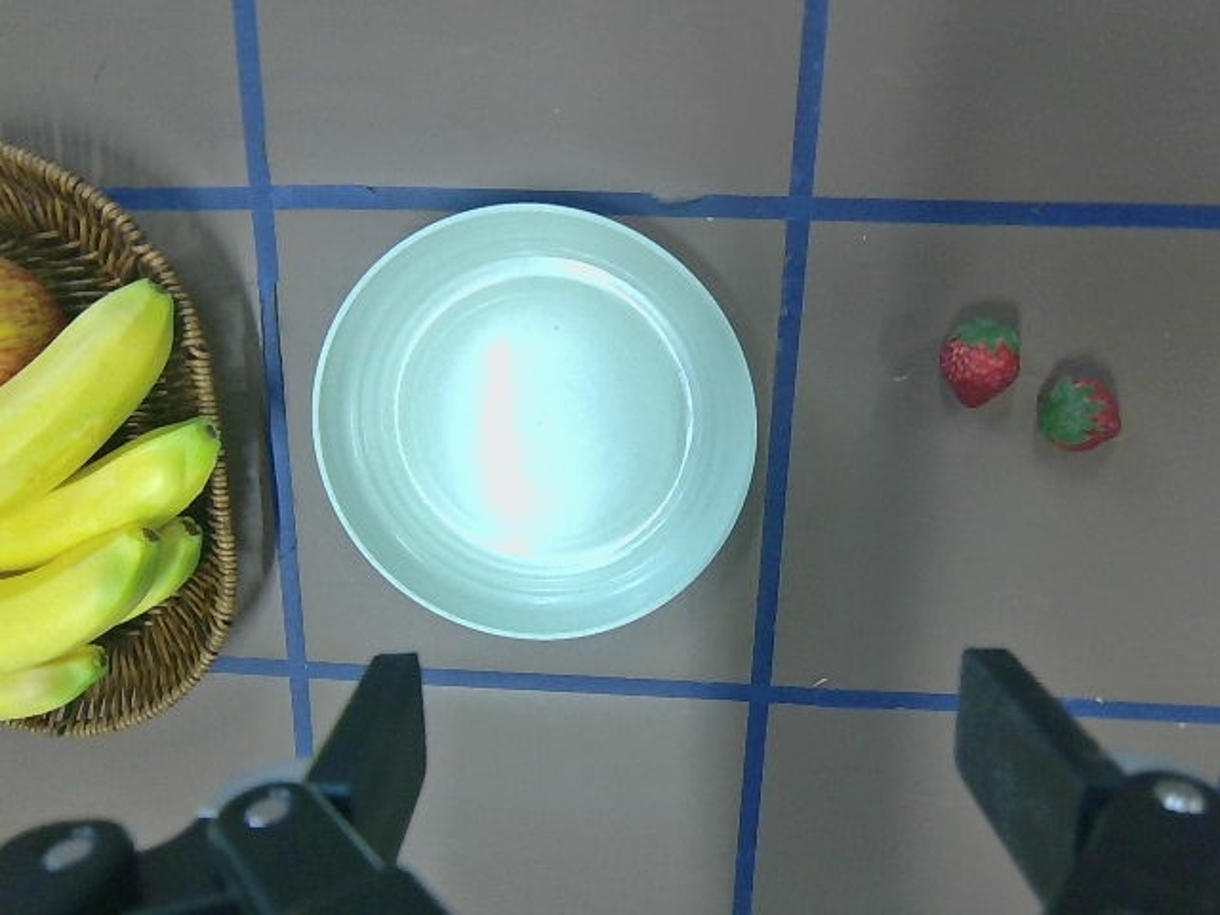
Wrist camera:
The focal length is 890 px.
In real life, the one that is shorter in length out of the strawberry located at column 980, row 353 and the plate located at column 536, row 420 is the strawberry.
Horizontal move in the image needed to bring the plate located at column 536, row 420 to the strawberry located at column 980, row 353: right.
